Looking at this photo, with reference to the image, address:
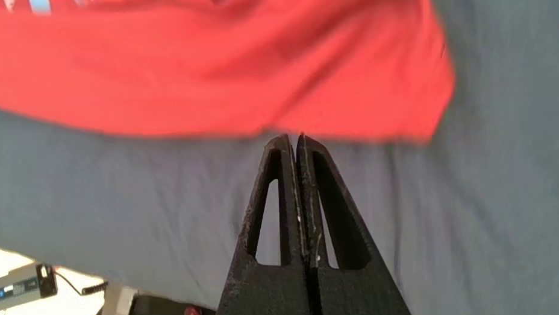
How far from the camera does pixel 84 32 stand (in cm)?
28.3

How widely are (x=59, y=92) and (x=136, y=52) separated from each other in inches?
3.00

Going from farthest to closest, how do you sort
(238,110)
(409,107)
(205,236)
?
1. (205,236)
2. (238,110)
3. (409,107)

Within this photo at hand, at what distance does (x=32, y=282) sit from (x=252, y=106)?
1.19 m

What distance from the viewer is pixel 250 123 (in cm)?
23.2

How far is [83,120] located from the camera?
0.940 ft

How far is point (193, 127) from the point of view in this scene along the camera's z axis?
0.25 m

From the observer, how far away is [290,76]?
0.22 metres

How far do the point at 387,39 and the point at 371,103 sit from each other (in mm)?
35

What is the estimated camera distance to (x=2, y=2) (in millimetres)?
355

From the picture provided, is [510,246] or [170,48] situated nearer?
[510,246]

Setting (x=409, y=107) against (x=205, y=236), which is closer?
(x=409, y=107)

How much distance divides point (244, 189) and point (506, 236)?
0.494 feet

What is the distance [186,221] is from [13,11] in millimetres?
238

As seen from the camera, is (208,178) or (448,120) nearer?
(448,120)

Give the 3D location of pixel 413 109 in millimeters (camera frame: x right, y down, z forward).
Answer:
(65, -23, 191)

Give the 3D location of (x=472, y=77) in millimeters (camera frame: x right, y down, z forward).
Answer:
(102, -42, 209)

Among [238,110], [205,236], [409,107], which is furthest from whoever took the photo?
[205,236]

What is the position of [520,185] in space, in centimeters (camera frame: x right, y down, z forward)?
(12.1, 1.4, 20.0)

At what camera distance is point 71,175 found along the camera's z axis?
320mm

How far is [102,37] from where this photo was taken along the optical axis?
0.914 ft

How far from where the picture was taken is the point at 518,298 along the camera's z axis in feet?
0.67

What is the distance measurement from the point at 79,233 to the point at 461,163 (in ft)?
0.99
